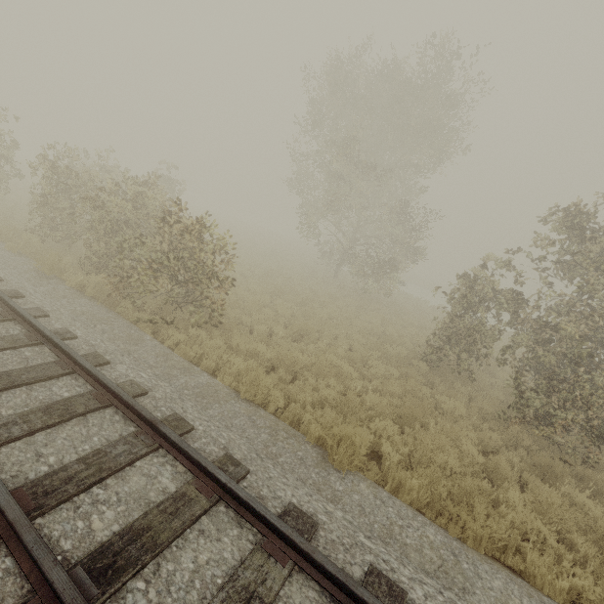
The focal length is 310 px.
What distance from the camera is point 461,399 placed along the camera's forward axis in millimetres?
9465

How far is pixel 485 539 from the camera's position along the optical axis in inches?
174

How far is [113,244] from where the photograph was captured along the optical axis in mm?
8095

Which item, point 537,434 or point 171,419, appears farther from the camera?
point 537,434

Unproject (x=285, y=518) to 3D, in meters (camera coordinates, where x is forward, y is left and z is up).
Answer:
(3.49, 0.18, -2.43)

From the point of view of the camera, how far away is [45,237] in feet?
39.4

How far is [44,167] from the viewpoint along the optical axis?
10.1 meters

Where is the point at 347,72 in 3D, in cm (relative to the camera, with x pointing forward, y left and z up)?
(1761, -254, 1282)

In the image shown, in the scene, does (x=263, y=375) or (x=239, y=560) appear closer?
(x=239, y=560)

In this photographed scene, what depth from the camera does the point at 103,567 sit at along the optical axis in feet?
8.47

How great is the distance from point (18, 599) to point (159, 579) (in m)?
0.97

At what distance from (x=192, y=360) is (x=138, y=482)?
3.83 meters

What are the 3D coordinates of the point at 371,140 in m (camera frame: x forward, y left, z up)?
(19.23, -4.27, 9.88)

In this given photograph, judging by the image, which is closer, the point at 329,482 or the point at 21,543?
the point at 21,543

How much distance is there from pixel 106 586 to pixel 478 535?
4.72 metres

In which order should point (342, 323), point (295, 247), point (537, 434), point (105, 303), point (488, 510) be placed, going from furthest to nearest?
point (295, 247), point (342, 323), point (105, 303), point (537, 434), point (488, 510)

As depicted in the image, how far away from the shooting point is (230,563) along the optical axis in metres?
2.95

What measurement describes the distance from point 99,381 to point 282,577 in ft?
11.7

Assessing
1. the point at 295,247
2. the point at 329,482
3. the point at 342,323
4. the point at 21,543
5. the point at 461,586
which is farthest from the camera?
the point at 295,247

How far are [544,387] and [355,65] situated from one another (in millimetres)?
18517

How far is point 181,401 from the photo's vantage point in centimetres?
502

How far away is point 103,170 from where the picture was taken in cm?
1595
